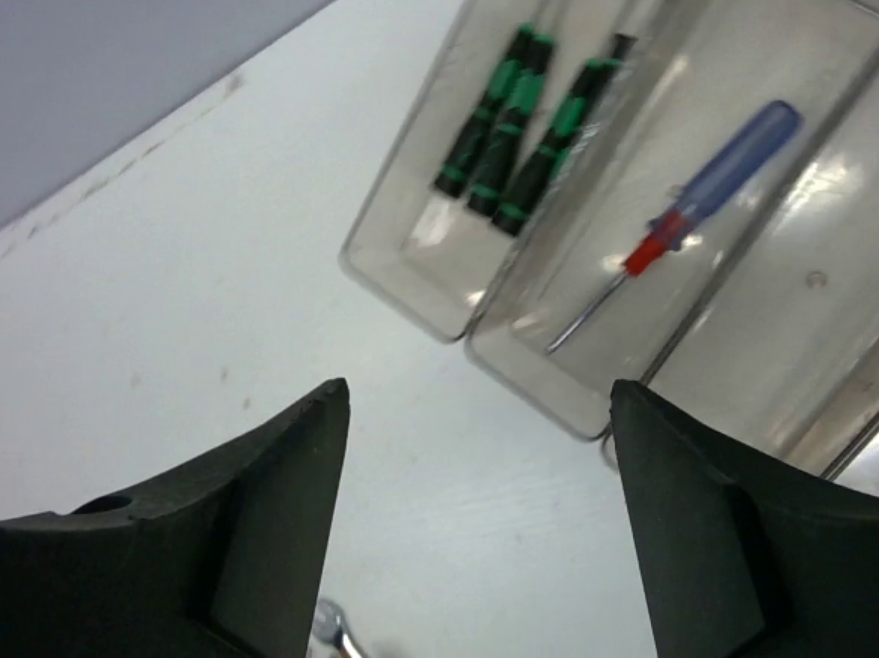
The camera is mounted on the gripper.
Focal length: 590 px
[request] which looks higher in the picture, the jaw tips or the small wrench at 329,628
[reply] The jaw tips are higher in the picture.
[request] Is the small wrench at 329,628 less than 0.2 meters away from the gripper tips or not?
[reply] No
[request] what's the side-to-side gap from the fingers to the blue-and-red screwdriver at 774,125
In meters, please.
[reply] 0.137 meters to the right or so.
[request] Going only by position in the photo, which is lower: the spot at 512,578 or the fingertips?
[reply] In the photo, the spot at 512,578 appears lower than the fingertips.
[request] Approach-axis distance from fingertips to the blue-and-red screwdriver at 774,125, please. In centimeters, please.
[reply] Roughly 15.7 centimeters.
